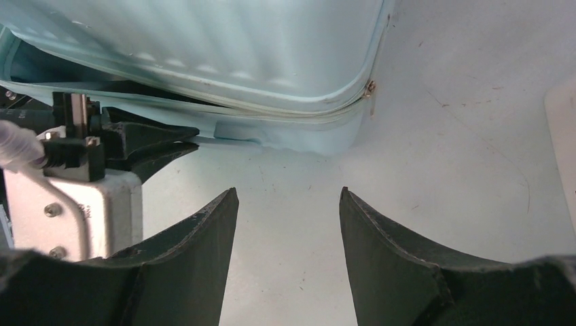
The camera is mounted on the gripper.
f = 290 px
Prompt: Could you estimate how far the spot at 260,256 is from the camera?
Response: 328 mm

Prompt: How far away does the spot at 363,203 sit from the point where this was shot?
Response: 118 mm

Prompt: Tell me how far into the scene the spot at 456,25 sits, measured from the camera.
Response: 367 mm

